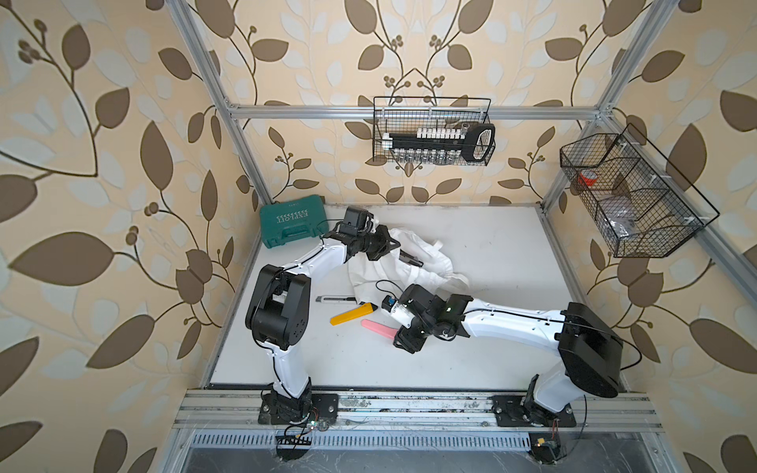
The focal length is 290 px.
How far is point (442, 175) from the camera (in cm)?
115.5
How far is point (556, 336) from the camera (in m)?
0.456
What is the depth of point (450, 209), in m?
1.223
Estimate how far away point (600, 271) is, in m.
0.959
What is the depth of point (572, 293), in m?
0.990
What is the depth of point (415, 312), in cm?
66.1
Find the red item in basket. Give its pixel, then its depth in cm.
(586, 177), 89.1 cm
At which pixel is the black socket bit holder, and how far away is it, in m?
(426, 146), 0.873 m
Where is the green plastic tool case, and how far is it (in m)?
(299, 218), 1.119 m
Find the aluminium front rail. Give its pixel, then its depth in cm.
(590, 414), 72.5 cm
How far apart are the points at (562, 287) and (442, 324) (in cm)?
61.3
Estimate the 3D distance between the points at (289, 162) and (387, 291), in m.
0.676
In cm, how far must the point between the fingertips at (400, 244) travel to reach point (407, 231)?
4.6
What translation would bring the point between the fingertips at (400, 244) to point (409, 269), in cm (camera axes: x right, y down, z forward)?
2.6, 6.9, -6.1
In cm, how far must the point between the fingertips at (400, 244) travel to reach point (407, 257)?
9.8
